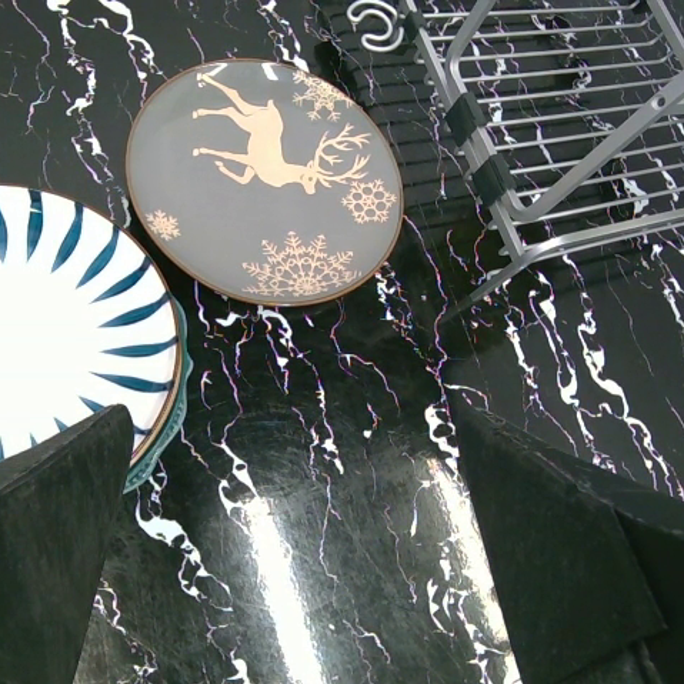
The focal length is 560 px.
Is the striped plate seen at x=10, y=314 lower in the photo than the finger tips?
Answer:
No
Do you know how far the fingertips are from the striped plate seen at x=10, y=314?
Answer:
Roughly 256mm
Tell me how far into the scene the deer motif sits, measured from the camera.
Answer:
Roughly 438mm
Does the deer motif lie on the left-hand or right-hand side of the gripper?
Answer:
Left
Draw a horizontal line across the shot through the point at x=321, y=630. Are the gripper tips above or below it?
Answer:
Above
